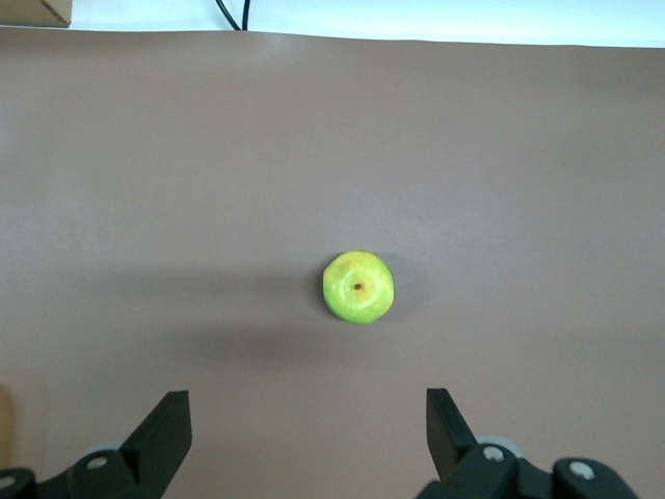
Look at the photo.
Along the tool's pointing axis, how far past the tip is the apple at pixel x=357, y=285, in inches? Roughly 10.2 in
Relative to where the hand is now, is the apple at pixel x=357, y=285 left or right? Right
